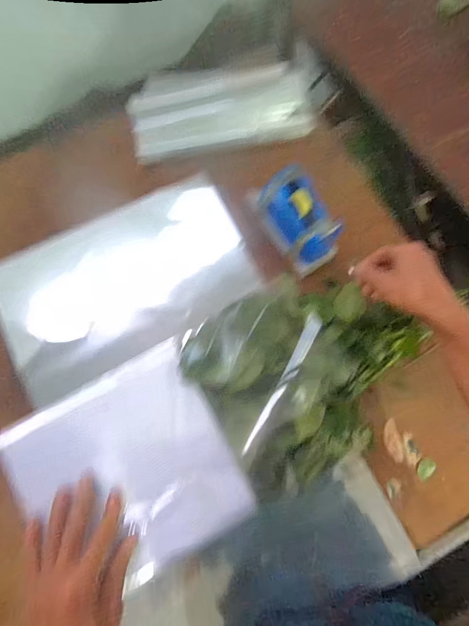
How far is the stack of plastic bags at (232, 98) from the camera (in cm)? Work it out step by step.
Edge pixels: (130, 119), (312, 82)
Real size ≈ 37.6 cm
Size in the image = √((312 - 130)² + (119 - 82)²) = 186 px
Focal length ≈ 330 px
Distance = focal length × real size / size in the image = 330 × 37.6 / 186 = 66.7 cm
